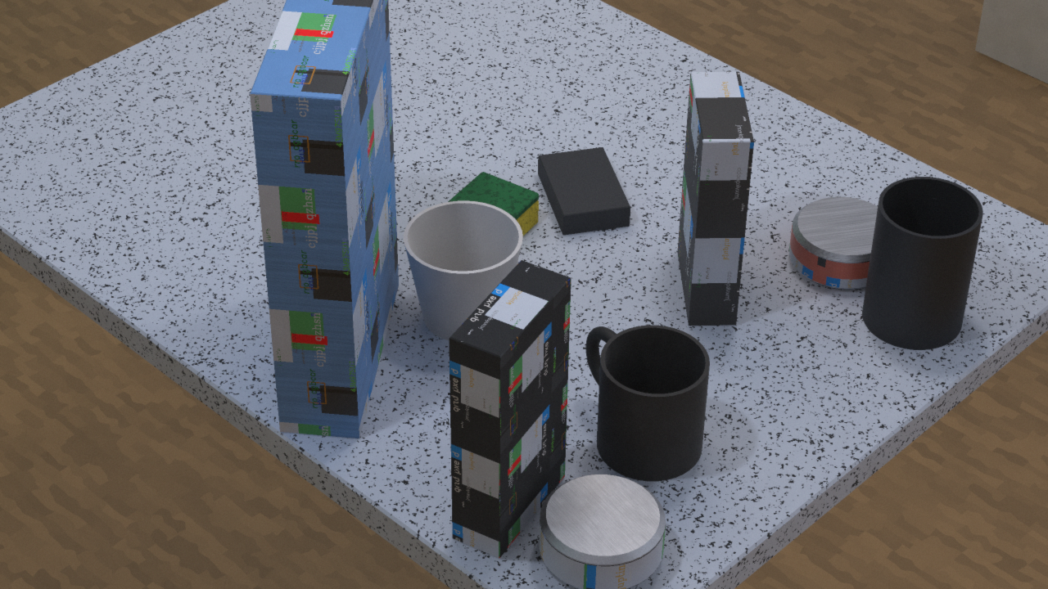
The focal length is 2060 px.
[request] Has the can at pixel (x=833, y=241) got more than 3 m of space between it and the camera?
Options: No | Yes
[reply] No
[request] Which is further into the scene, the box at pixel (x=715, y=197) or the spot at (x=482, y=392)?
Options: the box at pixel (x=715, y=197) | the spot at (x=482, y=392)
[reply] the box at pixel (x=715, y=197)
[request] I'm wondering how far the can at pixel (x=833, y=241) is from the spot at (x=115, y=263).
Options: 0.3 m | 0.2 m | 0.6 m | 0.1 m
[reply] 0.6 m
[request] In this photo, does the mug at pixel (x=920, y=266) lie less than 0.6 m from the point the shot was taken from?
Options: No | Yes
[reply] No
[request] What's the camera depth reading for the spot at (x=949, y=204)?
Options: 1.6 m | 0.8 m | 3.1 m
[reply] 1.6 m
